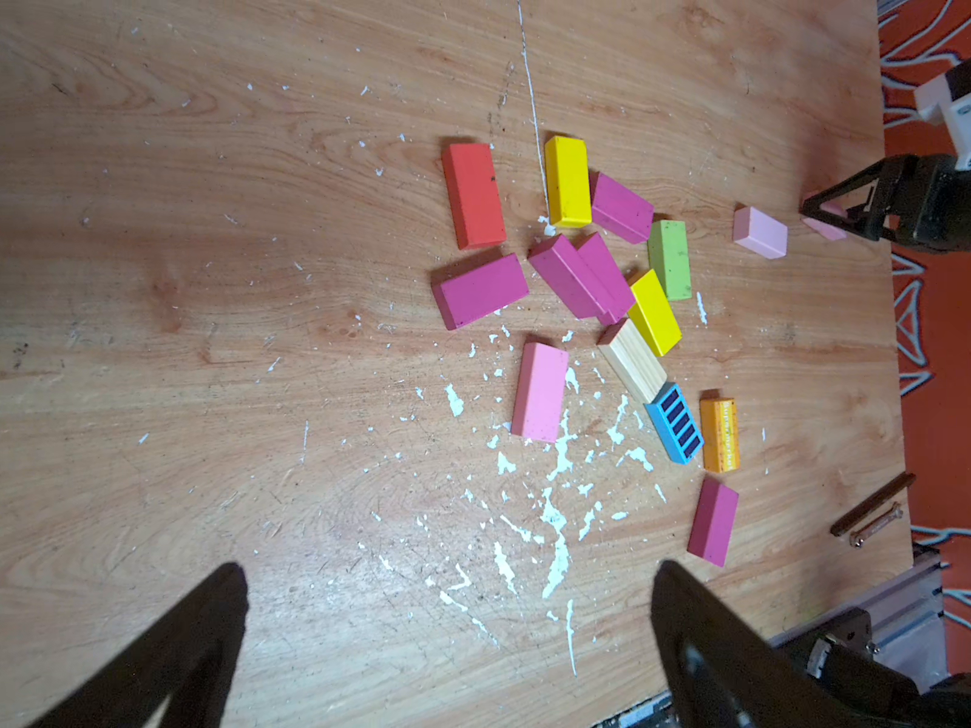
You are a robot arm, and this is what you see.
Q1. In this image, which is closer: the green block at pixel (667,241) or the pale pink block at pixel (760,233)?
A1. the green block

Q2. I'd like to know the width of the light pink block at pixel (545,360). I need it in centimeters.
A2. 3.2cm

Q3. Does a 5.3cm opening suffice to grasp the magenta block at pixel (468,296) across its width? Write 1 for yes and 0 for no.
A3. 1

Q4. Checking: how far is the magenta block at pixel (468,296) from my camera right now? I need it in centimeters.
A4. 25.2cm

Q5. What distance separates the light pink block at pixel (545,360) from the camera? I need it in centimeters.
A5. 27.5cm

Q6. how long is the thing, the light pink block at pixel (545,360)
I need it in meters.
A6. 0.059m

